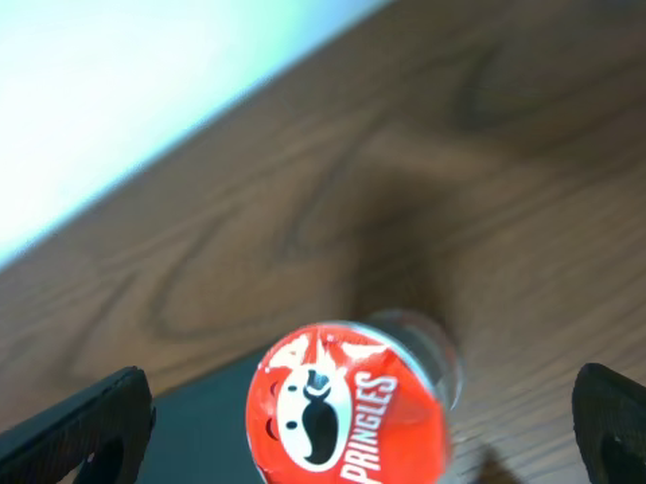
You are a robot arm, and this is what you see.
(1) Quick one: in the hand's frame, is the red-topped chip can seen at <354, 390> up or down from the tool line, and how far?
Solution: 0.040 metres down.
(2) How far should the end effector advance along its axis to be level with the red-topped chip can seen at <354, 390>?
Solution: 0.045 metres forward.
